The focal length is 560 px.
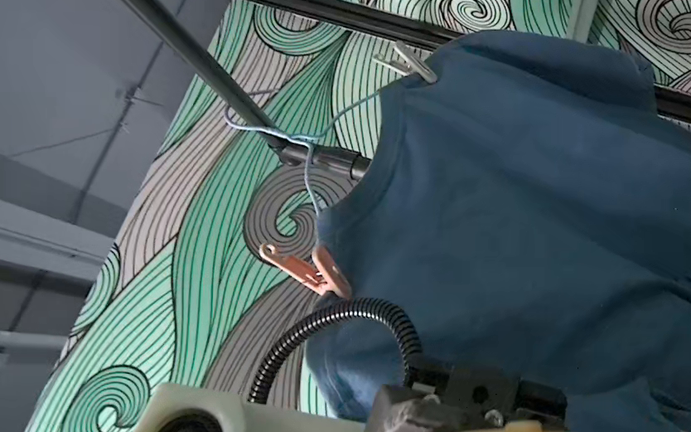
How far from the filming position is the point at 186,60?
0.513 meters

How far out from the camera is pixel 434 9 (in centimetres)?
82.0

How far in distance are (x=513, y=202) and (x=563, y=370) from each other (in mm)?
160

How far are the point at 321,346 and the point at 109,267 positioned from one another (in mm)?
594

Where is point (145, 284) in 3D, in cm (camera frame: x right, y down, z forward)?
(-25.7, 8.3, 90.7)

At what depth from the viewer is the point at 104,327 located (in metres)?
0.909

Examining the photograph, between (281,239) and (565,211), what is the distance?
1.493 feet

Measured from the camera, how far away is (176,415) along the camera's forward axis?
213mm

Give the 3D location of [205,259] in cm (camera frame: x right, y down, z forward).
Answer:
(-17.9, 5.2, 88.9)

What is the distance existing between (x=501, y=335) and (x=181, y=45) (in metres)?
0.336

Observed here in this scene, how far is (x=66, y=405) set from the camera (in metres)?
0.899

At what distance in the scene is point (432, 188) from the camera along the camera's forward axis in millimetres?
522

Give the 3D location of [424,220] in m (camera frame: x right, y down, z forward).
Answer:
(0.074, 0.003, 0.500)

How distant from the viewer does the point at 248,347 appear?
83.6 centimetres

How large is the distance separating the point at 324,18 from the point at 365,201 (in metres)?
0.509

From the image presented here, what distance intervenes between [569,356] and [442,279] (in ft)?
0.386

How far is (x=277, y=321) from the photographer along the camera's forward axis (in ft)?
2.731

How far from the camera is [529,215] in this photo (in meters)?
0.512
